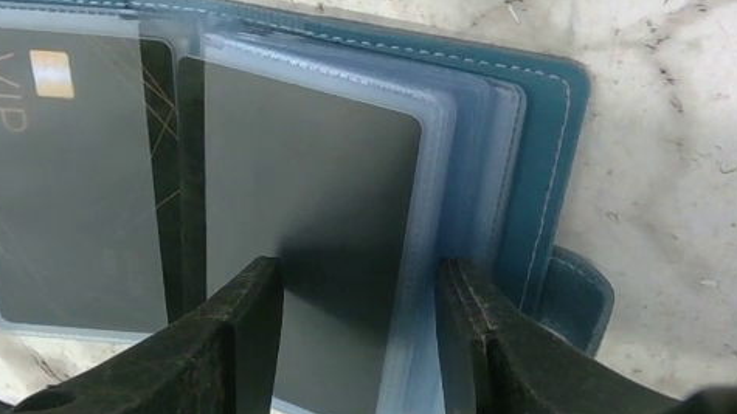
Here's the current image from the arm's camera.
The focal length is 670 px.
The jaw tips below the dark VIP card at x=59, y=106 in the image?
yes
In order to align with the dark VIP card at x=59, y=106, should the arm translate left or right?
left
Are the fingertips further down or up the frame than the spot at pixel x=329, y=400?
up
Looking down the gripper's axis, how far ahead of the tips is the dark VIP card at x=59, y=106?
about 31 mm
